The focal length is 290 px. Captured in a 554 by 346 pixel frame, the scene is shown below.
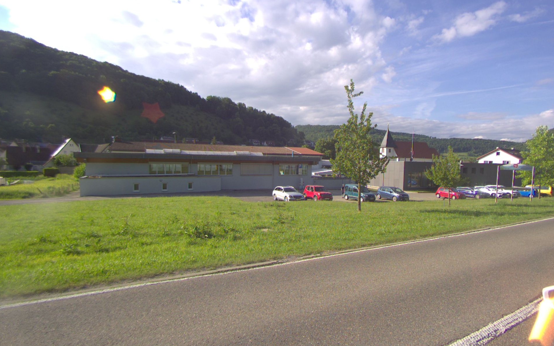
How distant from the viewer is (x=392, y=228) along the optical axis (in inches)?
326

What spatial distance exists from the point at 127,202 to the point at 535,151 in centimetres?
4114

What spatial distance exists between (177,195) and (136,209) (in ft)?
42.6

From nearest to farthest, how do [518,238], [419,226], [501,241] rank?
[501,241], [518,238], [419,226]

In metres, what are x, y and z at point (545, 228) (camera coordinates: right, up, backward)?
(8.04, -1.59, -8.50)

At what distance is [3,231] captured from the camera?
8807mm

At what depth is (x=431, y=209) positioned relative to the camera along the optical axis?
15524 mm

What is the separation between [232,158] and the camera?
135ft

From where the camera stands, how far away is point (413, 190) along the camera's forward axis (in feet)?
155

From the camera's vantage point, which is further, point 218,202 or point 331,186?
point 331,186

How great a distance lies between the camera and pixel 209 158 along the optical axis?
130ft

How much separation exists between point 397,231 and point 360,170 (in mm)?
9271

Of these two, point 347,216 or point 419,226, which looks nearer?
point 419,226

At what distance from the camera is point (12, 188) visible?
99.0 feet

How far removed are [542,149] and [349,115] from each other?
29.7 meters

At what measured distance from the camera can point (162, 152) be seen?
36.4m

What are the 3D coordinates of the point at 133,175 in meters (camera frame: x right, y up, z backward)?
(-16.87, -0.28, -33.94)

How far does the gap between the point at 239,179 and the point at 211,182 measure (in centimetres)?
445

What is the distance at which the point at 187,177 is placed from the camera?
3687cm

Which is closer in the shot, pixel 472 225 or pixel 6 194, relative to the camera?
pixel 472 225

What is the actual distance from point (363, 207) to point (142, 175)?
2731cm

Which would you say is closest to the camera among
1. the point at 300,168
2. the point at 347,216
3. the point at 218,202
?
the point at 347,216

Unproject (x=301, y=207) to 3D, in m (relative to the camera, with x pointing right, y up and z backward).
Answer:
(1.51, -2.05, -17.95)
